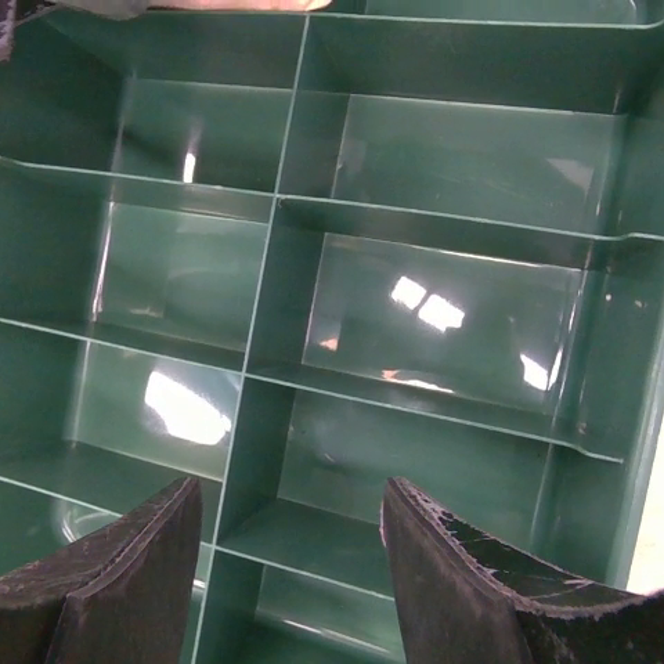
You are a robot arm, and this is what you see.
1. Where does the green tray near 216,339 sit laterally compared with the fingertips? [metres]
From here, 0.034 metres left.
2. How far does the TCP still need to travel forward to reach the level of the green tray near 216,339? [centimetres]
Looks like 12.0 centimetres.
